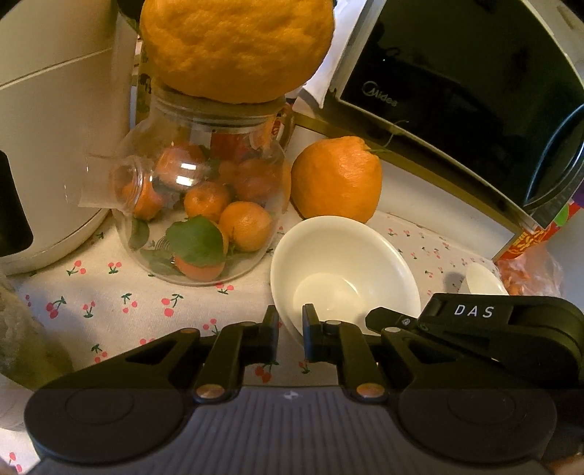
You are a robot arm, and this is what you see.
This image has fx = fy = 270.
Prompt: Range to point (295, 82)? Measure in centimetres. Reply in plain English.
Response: It's 11.2 cm away.

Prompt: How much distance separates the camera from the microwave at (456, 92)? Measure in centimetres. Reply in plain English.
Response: Roughly 21.1 cm from the viewpoint.

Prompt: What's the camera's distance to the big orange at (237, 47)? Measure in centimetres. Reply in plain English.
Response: Its depth is about 7.9 cm.

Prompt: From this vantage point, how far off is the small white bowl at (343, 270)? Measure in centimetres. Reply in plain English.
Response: 22.2 cm or so.

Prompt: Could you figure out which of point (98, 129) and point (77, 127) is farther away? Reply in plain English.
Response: That would be point (98, 129).

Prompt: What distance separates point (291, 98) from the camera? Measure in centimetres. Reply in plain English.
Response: 22.9 cm, roughly.

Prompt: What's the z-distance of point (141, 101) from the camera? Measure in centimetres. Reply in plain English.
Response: Estimated at 21.1 cm.

